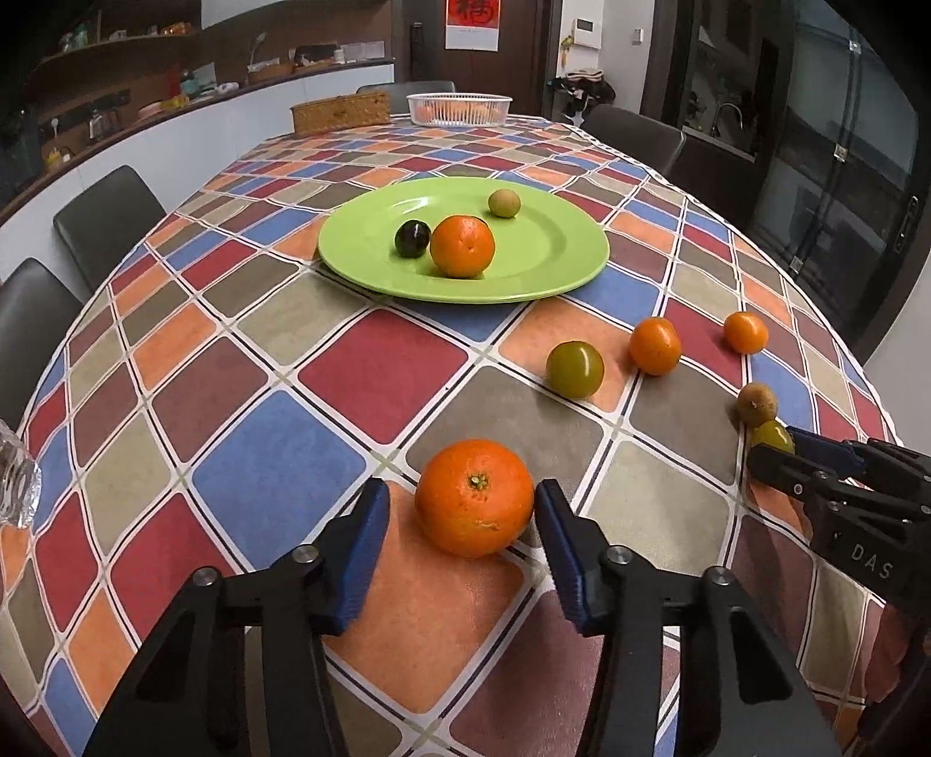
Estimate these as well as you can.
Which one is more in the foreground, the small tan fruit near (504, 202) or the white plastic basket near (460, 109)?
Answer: the small tan fruit
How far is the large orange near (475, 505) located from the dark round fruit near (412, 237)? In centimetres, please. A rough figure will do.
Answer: 19 cm
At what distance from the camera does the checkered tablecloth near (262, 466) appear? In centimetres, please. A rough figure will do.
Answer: 14 cm
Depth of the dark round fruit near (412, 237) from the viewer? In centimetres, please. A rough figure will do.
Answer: 22 cm
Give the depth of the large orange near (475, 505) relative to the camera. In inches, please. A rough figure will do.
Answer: 4 in
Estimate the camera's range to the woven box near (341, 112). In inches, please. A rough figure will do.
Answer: 26 in
